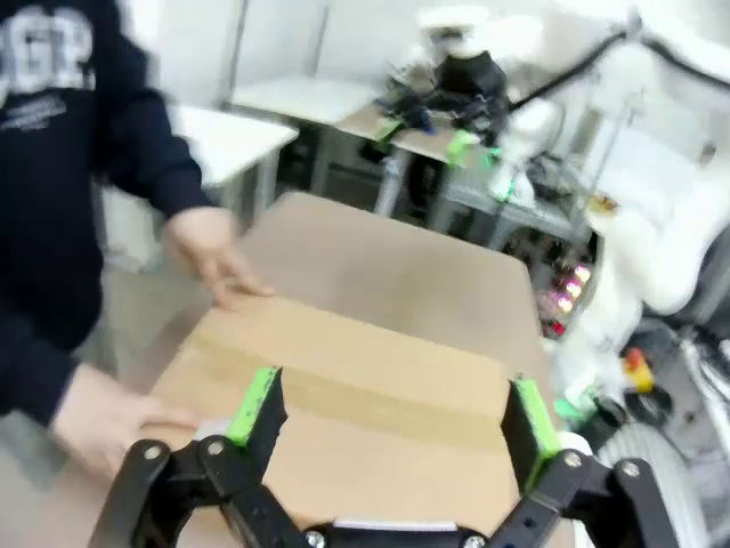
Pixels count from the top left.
Between the spot at pixel (252, 507) and the spot at pixel (126, 146), how much farther out is the latter?
A: 18 cm
B: 36 cm
Answer: B
What's the camera depth reading for the spot at pixel (457, 17)?
A: 42 cm
B: 20 cm
Answer: A
Could you estimate how far the box located at (353, 410) is from the camera?
A: 38 cm
B: 23 cm
Answer: A
